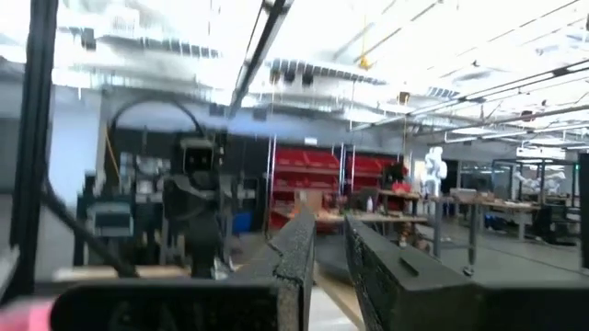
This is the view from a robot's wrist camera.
[request] Which is nearer in depth, the spot at pixel (280,260) or the spot at pixel (235,39)?
[reply] The spot at pixel (280,260).
[request] Range to the spot at pixel (358,28)? No need to be exact.
[reply] ~333 cm.
[request] From the camera, how far is the spot at pixel (390,93)? No need to be exact.
[reply] ~436 cm.
[request] Tell me the distance from the viewpoint to the spot at pixel (434,52). No need to be exact.
[reply] ~359 cm.
[request] What depth would a depth sensor at the camera report for the spot at pixel (107,235)? No need to be exact.
[reply] ~224 cm.
[request] How far are the spot at pixel (434,52) and the spot at pixel (358,28) from each other? No need to be exact.
[reply] ~104 cm.
[request] Estimate the camera's range to the spot at pixel (327,317). No need to be exact.
[reply] ~59 cm.
[request] Distance between the spot at pixel (107,235) and the spot at pixel (280,260) please
No need to be exact.
[reply] ~266 cm.
